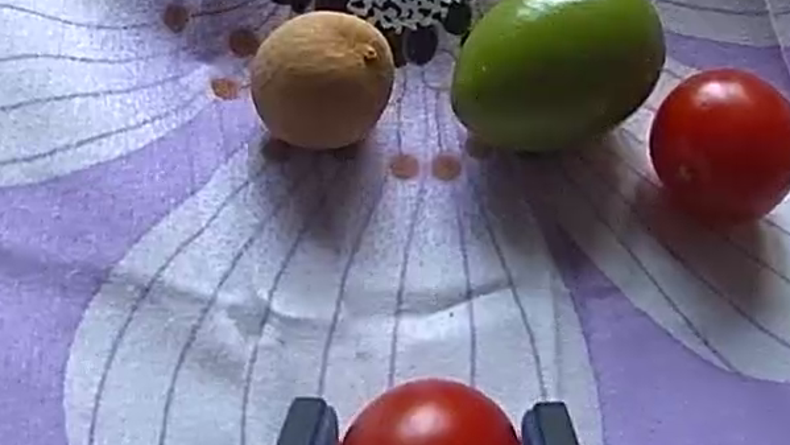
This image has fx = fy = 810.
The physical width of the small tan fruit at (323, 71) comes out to 26 millimetres.
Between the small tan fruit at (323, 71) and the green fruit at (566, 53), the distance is 44 millimetres.
